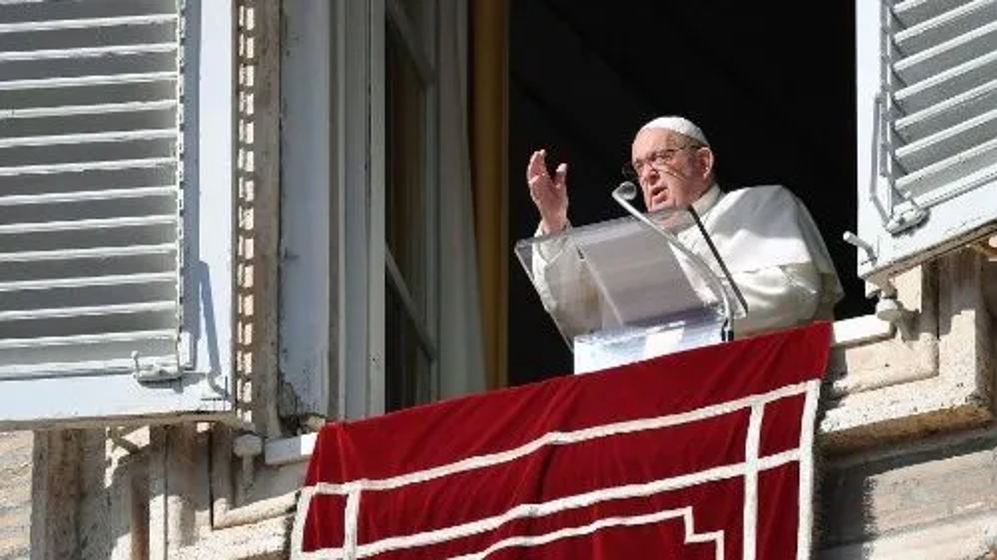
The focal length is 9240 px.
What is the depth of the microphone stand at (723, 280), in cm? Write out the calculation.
Opposite edges: (617, 186), (733, 336)
Physical span ≈ 37.6 cm
Apparent span = √((733 − 617)² + (336 − 186)²) = 190 px
Distance = focal length × physical span / apparent span = 9240 × 37.6 / 190 = 1828.5 cm
